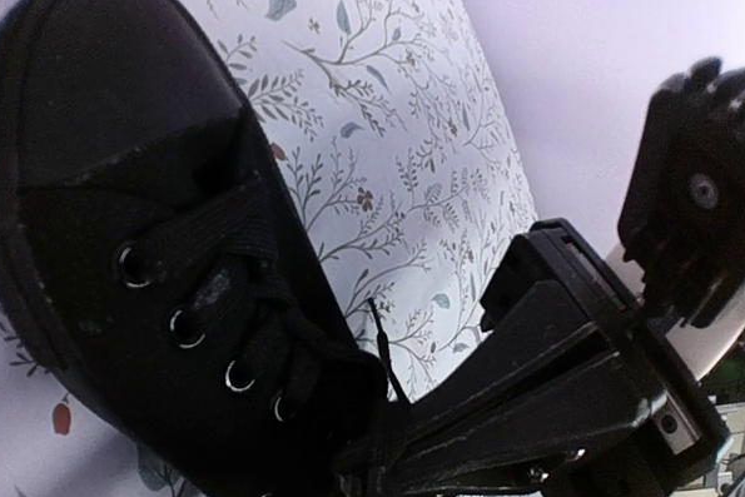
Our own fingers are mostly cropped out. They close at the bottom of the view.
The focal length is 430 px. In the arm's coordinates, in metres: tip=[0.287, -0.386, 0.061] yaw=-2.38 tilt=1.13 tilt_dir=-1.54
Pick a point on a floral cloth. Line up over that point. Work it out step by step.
Floral cloth: at (364, 78)
Spot straight below the gripper: (222, 462)
Offset right in the picture ≈ 0.076 m
Offset up in the picture ≈ 0.207 m
Picture right, in the arm's axes = (cos(yaw), sin(yaw)) = (cos(-2.38), sin(-2.38)) = (-0.724, -0.690)
Picture up, in the arm's axes = (-sin(yaw), cos(yaw)) = (0.690, -0.724)
Move = offset right × picture right + offset up × picture up = 0.076 × (-0.724, -0.690) + 0.207 × (0.690, -0.724) = (0.088, -0.202) m
Goal = tip + move = (0.287, -0.386) + (0.088, -0.202) = (0.375, -0.588) m
Distance to move = √(0.088² + (-0.202)²) = 0.220 m
Lined up to begin with (within 0.02 m)? 0.220 ≥ 0.02, so no
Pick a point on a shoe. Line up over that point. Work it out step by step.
Shoe: at (154, 272)
Spot straight below the gripper: (222, 462)
Offset right in the picture ≈ -0.051 m
Offset up in the picture ≈ 0.043 m
Picture right, in the arm's axes = (cos(yaw), sin(yaw)) = (cos(-2.38), sin(-2.38)) = (-0.724, -0.690)
Picture up, in the arm's axes = (-sin(yaw), cos(yaw)) = (0.690, -0.724)
Move = offset right × picture right + offset up × picture up = -0.051 × (-0.724, -0.690) + 0.043 × (0.690, -0.724) = (0.067, 0.004) m
Goal = tip + move = (0.287, -0.386) + (0.067, 0.004) = (0.354, -0.382) m
Distance to move = √(0.067² + 0.004²) = 0.067 m
Lined up to begin with (within 0.02 m)? 0.067 ≥ 0.02, so no
